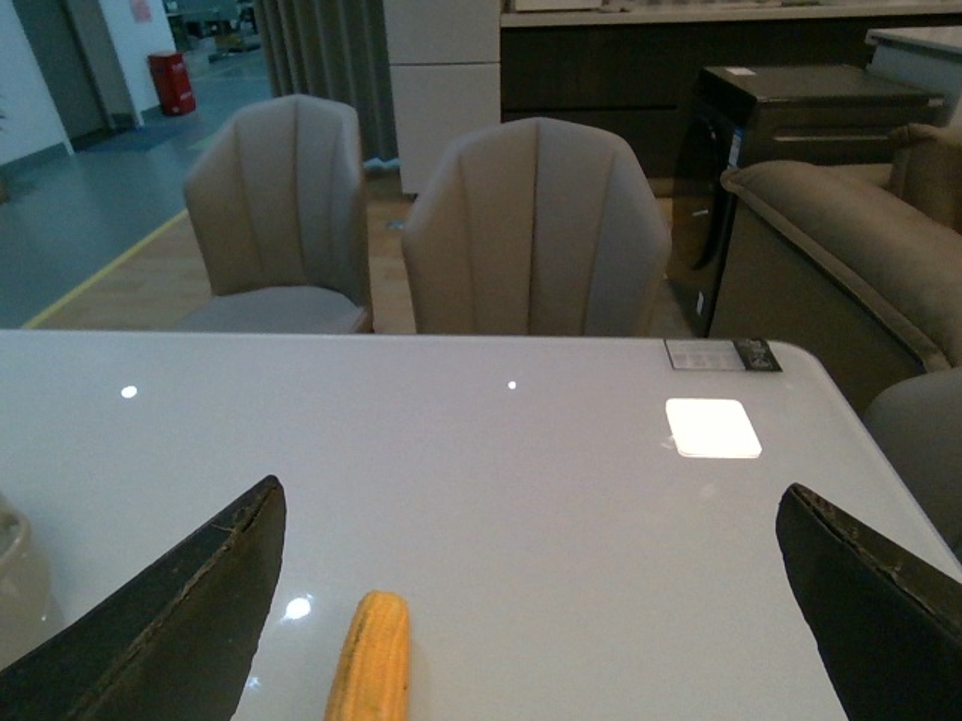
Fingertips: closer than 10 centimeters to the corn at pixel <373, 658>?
No

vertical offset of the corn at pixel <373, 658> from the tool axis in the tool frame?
26.9 centimeters down

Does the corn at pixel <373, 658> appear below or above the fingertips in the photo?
Below

